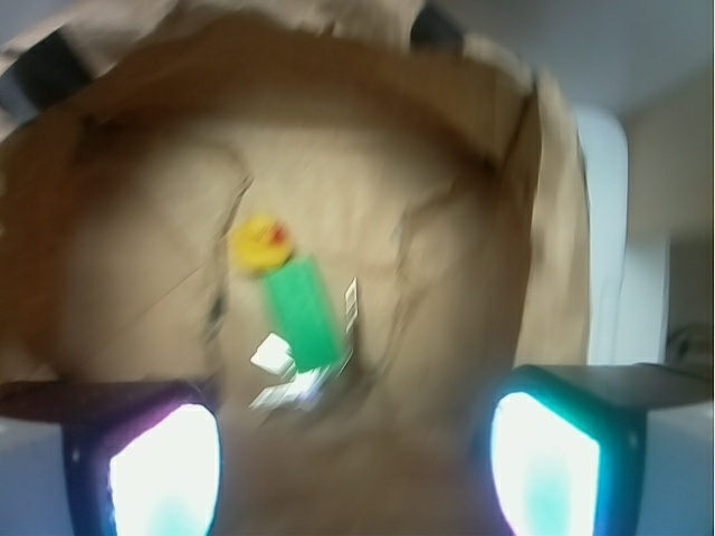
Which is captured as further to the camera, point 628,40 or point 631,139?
point 631,139

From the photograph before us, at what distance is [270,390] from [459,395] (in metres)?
0.112

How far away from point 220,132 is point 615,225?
0.259 metres

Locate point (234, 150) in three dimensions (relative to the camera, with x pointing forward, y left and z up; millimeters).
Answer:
(220, 64, 74)

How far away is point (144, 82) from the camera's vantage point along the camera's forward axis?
0.617ft

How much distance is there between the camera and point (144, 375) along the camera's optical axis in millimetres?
209

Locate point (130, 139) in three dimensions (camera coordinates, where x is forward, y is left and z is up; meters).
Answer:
(0.216, 0.127, 0.082)

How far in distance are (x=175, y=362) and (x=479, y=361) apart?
0.588ft

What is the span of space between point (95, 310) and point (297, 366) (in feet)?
0.409

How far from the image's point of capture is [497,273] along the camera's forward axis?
0.706ft

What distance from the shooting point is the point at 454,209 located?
22.0cm

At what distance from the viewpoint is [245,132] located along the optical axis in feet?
0.724

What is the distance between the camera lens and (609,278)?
9.04 inches

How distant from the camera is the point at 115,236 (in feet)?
0.699

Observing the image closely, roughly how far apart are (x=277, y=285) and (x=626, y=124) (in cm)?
25.3

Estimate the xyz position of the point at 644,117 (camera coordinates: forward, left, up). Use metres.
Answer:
(0.216, -0.195, 0.100)

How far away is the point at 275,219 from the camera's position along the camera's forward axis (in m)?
0.219

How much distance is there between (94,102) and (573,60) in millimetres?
275

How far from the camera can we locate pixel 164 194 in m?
0.217
